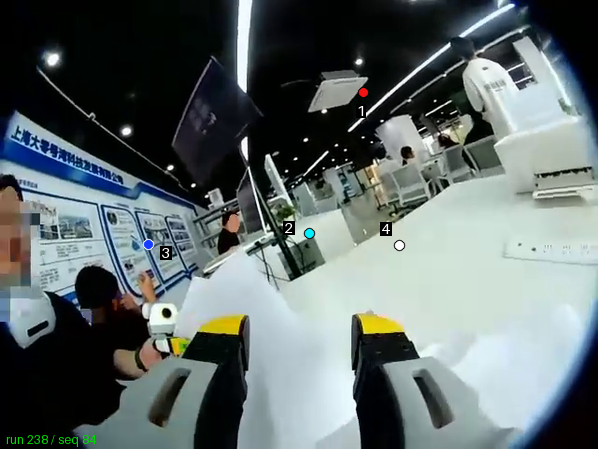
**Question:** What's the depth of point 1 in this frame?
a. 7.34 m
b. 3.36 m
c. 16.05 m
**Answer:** b. 3.36 m

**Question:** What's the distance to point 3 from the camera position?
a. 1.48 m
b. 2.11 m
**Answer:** b. 2.11 m

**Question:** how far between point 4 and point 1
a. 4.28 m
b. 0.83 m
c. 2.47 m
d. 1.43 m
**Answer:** a. 4.28 m

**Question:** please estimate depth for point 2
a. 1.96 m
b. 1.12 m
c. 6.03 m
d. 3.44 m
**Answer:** a. 1.96 m

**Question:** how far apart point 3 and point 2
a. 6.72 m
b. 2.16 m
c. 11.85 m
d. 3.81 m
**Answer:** b. 2.16 m

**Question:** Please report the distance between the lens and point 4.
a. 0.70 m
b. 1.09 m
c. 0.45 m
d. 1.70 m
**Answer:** c. 0.45 m

